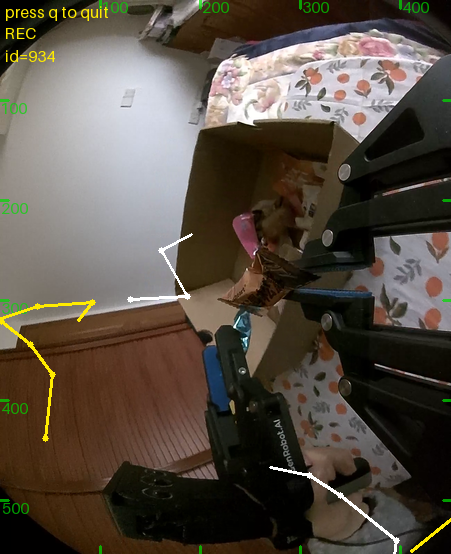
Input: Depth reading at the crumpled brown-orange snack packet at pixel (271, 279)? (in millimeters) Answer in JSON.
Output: {"value_mm": 106}
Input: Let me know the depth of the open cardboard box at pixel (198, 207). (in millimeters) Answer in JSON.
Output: {"value_mm": 331}
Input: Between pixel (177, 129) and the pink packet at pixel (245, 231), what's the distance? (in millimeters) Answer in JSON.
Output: {"value_mm": 1711}
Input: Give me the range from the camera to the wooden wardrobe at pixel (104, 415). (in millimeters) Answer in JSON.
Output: {"value_mm": 602}
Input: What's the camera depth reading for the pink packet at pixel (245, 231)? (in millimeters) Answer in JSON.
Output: {"value_mm": 301}
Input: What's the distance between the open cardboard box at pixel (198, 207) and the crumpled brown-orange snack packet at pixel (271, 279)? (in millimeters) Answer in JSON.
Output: {"value_mm": 266}
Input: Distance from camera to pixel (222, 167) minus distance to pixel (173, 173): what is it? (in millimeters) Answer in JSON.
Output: {"value_mm": -1312}
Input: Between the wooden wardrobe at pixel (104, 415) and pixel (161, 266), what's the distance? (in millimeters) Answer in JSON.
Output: {"value_mm": 1589}
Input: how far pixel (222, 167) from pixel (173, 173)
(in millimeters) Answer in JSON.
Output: {"value_mm": 1587}
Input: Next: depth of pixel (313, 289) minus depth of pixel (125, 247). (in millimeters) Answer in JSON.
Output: {"value_mm": -1627}
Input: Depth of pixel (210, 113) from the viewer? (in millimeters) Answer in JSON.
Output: {"value_mm": 821}
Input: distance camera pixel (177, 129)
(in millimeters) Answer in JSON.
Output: {"value_mm": 1418}
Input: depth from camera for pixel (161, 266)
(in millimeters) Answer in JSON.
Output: {"value_mm": 2033}
